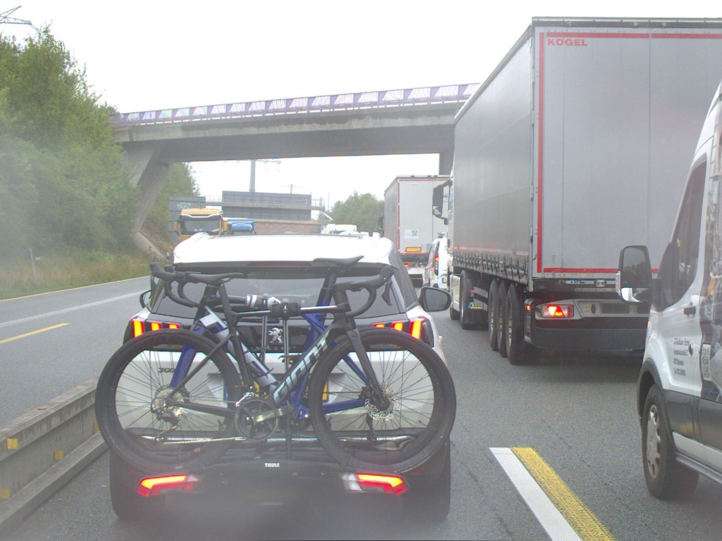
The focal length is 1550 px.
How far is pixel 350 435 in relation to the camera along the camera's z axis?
290 inches

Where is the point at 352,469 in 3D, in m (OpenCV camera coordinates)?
(-0.04, 0.90, 6.99)

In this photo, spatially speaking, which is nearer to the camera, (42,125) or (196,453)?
(196,453)

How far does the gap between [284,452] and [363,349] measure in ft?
2.03

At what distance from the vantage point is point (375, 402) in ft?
23.2

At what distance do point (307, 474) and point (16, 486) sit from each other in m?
2.04

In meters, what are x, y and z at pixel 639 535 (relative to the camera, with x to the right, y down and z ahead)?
(1.47, 1.39, 8.14)

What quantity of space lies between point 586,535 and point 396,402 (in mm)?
1675

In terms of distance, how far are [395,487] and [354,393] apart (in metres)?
0.50

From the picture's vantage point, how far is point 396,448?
22.9 ft

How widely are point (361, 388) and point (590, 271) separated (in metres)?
9.48

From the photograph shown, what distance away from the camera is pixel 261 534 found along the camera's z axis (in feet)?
22.6

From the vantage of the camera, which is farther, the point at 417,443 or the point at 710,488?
the point at 710,488

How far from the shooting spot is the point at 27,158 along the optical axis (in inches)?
2374

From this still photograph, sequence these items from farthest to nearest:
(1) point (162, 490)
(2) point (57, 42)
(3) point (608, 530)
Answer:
(2) point (57, 42), (3) point (608, 530), (1) point (162, 490)

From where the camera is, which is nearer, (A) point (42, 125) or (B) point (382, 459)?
(B) point (382, 459)

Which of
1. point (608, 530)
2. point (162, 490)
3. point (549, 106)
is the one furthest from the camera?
point (549, 106)

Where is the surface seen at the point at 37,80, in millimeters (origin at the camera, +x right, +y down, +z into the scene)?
(-14897, -8687, 71286)

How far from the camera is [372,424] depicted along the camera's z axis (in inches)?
294

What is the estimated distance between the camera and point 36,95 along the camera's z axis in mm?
71385

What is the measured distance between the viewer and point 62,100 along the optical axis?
7041 cm

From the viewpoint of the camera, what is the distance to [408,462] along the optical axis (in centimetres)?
696

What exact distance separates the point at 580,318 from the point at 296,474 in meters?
10.2
